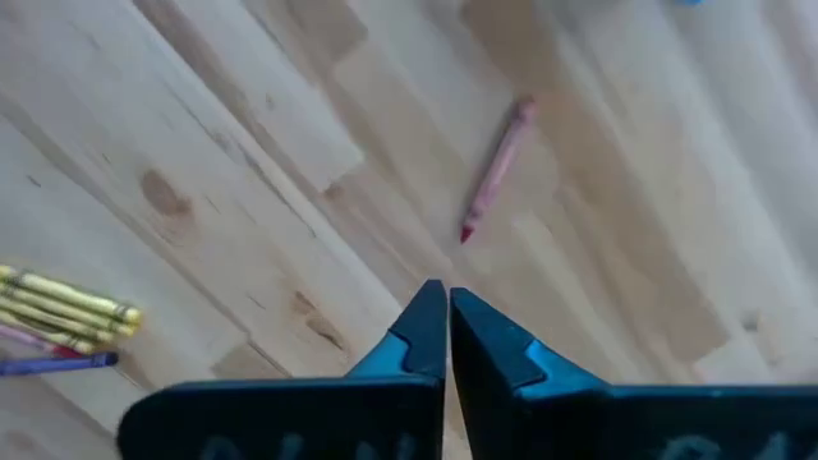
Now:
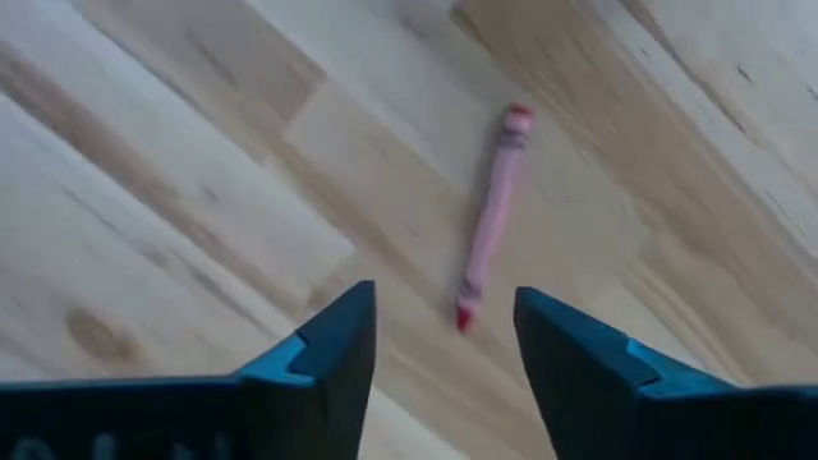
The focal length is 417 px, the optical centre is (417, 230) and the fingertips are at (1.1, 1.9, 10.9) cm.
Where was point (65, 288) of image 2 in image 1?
[146, 154]
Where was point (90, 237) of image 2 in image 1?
[172, 117]
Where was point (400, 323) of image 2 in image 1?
[395, 228]
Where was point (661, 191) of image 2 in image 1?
[574, 159]
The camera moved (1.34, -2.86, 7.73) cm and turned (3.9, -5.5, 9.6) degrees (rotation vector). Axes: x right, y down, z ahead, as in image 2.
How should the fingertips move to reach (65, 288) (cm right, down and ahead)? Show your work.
In image 1: (146, 154)
Lens distortion: small
Corrected for the turn = (146, 154) rotated by (-3.9, 5.5, -9.6) degrees = (195, 226)
Shift in x = 195 - 65 = 130 px
Pixels from centre = 195 - 417 = -222 px
Depth = (focal length × move right - pixels from centre × move ahead) / shift = (417 × 1.34 - (-222) × 7.73) / 130 = (558.78 - (-1716.06)) / 130 = 2274.84 / 130 = 17.5 cm
Right of the camera ≈ -15.0 cm
Down from the camera ≈ 2.5 cm
From the fingertips = (right, down, depth) - fingertips = (-15.0, 2.5, 17.5) - (1.1, 1.9, 10.9) = (-16.1, 0.6, 6.6) cm
Is that point where the fingertips would close? no
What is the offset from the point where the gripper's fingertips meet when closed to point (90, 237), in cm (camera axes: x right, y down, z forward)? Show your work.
In image 1: (172, 117)
Lens distortion: small
Corrected for the turn = (172, 117) rotated by (-3.9, 5.5, -9.6) degrees = (214, 188)
Shift in x = 214 - 90 = 124 px
Pixels from centre = 214 - 417 = -203 px
Depth = (focal length × move right - pixels from centre × move ahead) / shift = (417 × 1.34 - (-203) × 7.73) / 124 = (558.78 - (-1569.19)) / 124 = 2127.97 / 124 = 17.2 cm
Right of the camera ≈ -13.7 cm
Down from the camera ≈ 0.3 cm
From the fingertips = (right, down, depth) - fingertips = (-13.7, 0.3, 17.2) - (1.1, 1.9, 10.9) = (-14.8, -1.6, 6.3) cm
Is that point where the fingertips would close? no
